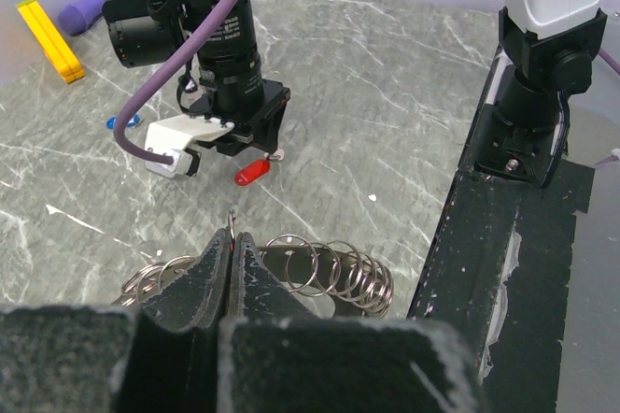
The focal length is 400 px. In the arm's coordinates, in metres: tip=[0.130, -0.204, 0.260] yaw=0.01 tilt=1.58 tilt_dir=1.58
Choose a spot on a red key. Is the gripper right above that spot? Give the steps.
Red key: at (258, 167)
Going straight down, the gripper lands at: (278, 397)
Error right in the picture ≈ -0.016 m
Error up in the picture ≈ 0.254 m
Picture right, in the arm's axes = (cos(yaw), sin(yaw)) = (cos(0.01), sin(0.01)) = (1.000, 0.010)
Picture up, in the arm's axes = (-sin(yaw), cos(yaw)) = (-0.010, 1.000)
Move = error right × picture right + error up × picture up = -0.016 × (1.000, 0.010) + 0.254 × (-0.010, 1.000) = (-0.019, 0.254) m
Goal = tip + move = (0.130, -0.204) + (-0.019, 0.254) = (0.111, 0.050) m
Length of the move = √((-0.019)² + 0.254²) = 0.255 m
Lined up (within 0.02 m)? 0.255 ≥ 0.02, so no
